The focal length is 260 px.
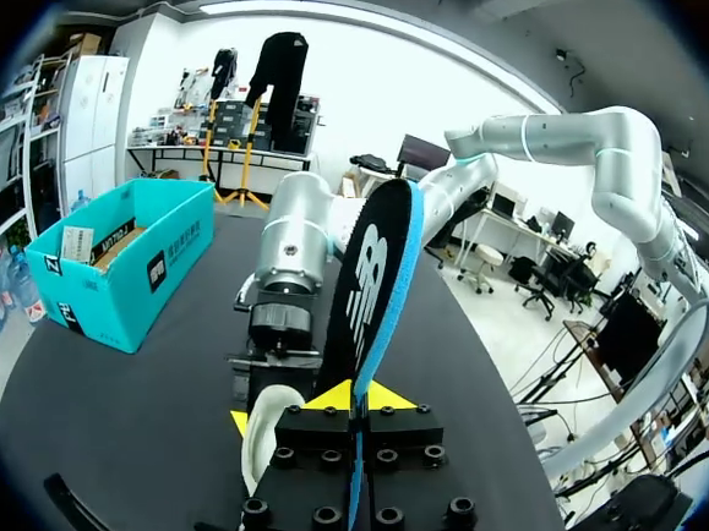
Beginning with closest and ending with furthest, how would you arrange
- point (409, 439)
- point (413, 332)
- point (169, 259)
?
point (409, 439) → point (169, 259) → point (413, 332)

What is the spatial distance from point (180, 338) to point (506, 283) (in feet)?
11.441

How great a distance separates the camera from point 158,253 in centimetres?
34.4

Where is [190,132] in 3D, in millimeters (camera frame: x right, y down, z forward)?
(-1864, -1547, 2231)

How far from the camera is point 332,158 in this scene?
112.46 inches

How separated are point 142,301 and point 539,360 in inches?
100.07

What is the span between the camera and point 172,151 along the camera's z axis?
2.480 meters

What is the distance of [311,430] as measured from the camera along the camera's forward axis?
0.069 meters

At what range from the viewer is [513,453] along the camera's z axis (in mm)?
285

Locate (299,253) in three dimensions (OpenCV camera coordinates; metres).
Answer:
(-0.069, -0.015, 0.318)

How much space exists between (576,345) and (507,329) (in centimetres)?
136.9

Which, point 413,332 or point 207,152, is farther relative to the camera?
point 207,152

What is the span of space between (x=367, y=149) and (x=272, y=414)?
3025 mm

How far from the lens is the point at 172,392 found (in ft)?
0.850

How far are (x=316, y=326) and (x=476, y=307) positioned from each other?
2175 mm

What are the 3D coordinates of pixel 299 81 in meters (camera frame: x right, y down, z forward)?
(-0.439, -1.465, 1.636)

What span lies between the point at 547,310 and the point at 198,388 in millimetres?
3371

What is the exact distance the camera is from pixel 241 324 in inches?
16.15

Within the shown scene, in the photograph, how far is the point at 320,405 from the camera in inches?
3.44

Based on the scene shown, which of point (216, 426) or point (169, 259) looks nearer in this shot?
point (216, 426)

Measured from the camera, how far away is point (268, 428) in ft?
0.709

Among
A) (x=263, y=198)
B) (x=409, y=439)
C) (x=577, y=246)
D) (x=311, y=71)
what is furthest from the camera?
(x=577, y=246)

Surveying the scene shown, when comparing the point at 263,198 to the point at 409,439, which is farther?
the point at 263,198
